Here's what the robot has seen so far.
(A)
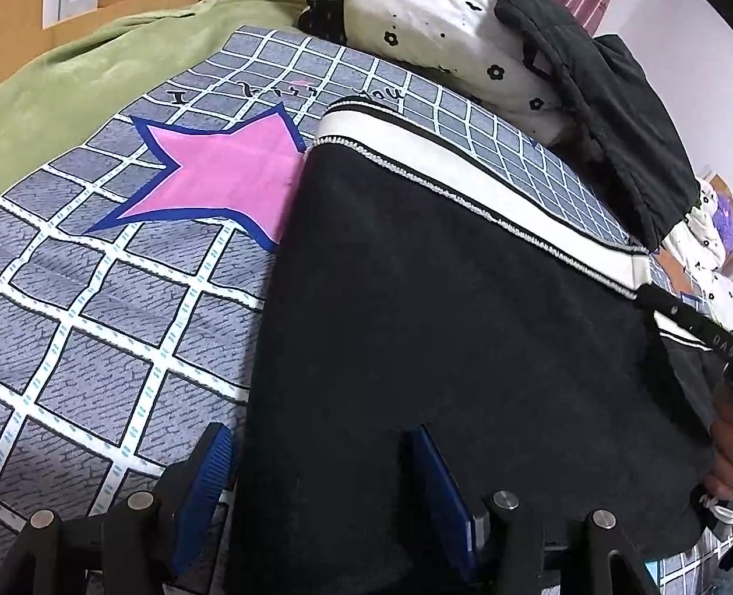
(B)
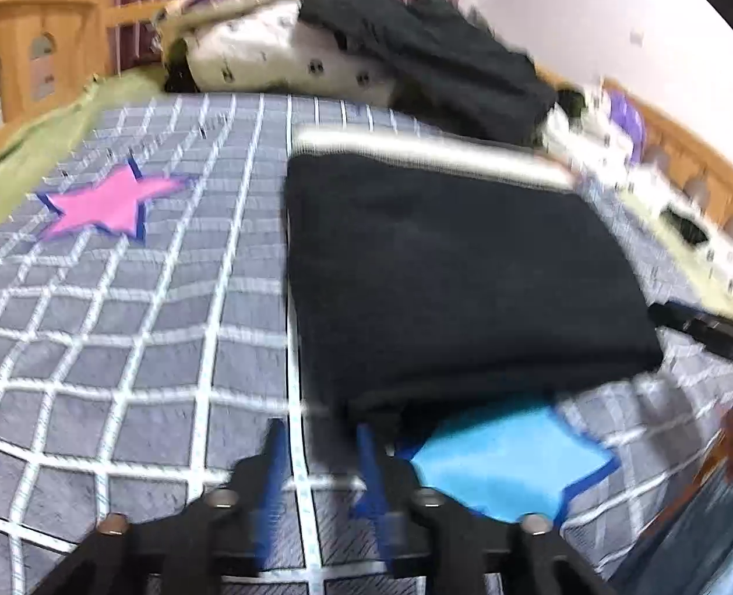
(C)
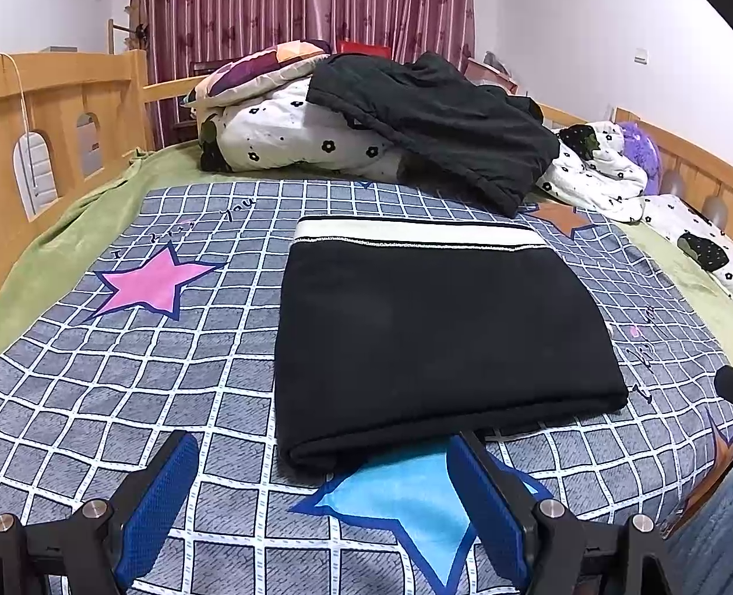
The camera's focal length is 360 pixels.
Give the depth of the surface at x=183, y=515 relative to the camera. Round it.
around 16 cm
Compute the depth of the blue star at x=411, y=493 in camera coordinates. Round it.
around 20 cm
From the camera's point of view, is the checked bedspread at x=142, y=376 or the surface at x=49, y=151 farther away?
the surface at x=49, y=151
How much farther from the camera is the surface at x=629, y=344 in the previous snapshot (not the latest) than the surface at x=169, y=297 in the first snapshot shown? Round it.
7 cm
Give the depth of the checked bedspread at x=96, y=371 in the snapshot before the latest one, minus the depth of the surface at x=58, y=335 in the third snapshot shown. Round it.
-13 cm
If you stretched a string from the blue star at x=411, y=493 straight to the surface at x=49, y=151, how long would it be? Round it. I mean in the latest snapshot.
around 83 cm
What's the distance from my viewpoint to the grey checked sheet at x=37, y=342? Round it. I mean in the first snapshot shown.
around 9 cm
